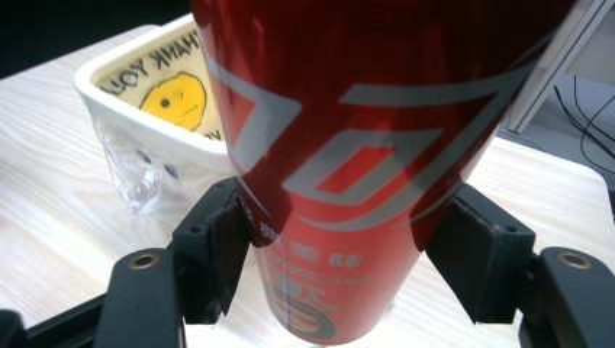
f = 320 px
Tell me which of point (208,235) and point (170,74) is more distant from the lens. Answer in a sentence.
My answer is point (170,74).
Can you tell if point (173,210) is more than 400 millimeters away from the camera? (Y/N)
N.
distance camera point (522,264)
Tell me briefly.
68 millimeters, roughly.
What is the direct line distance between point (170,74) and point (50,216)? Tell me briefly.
Roughly 187 millimeters in a straight line.
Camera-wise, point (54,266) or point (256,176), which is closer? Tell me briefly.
Point (256,176), it seems.
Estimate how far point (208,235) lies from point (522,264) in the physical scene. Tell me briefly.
Around 69 millimeters.
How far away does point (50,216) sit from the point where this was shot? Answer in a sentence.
Its depth is about 309 millimeters.
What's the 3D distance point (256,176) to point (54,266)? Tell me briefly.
~311 millimeters
